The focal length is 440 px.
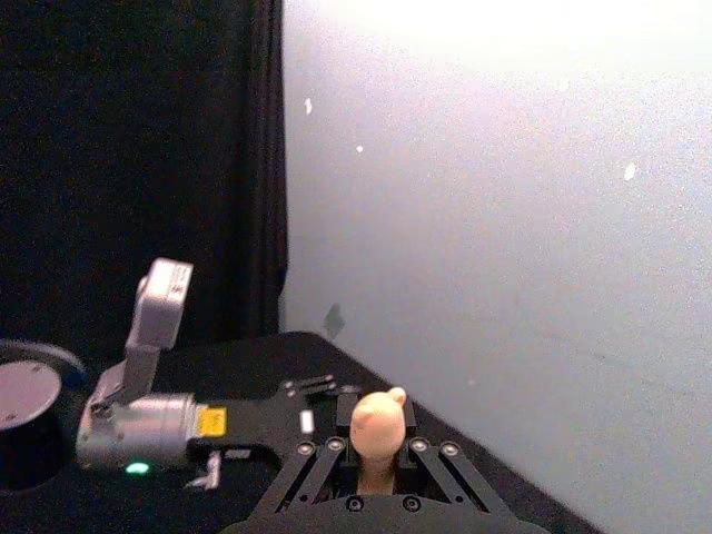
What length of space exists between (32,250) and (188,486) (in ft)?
2.188

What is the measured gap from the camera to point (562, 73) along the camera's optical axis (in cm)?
44.5

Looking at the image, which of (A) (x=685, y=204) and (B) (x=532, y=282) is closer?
(A) (x=685, y=204)

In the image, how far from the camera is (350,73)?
0.738 m

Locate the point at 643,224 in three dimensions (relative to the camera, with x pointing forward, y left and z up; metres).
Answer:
(0.397, -0.265, 0.039)

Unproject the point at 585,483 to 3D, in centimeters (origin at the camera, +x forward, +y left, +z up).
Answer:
(46.2, -24.8, -23.0)

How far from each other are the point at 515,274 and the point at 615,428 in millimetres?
187

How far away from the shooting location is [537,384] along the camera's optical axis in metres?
0.501

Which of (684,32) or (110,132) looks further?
(110,132)

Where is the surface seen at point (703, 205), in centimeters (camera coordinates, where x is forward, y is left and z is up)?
(35.9, -29.0, 5.1)

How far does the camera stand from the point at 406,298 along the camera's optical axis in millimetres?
675

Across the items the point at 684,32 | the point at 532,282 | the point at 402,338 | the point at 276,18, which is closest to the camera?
the point at 684,32

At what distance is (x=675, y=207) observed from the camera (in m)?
0.376

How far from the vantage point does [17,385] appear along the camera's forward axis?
0.305 m

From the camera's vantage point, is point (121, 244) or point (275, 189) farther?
point (275, 189)

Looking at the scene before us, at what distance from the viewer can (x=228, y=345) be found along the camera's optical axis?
2.693 ft

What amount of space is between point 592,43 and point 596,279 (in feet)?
0.751

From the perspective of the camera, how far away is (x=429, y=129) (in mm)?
604

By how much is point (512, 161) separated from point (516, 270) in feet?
0.414

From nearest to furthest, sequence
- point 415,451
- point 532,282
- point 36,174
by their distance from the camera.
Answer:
point 415,451 < point 532,282 < point 36,174

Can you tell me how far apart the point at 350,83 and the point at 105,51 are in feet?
1.458

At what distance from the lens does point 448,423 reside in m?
0.620

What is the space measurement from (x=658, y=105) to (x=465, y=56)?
9.44 inches
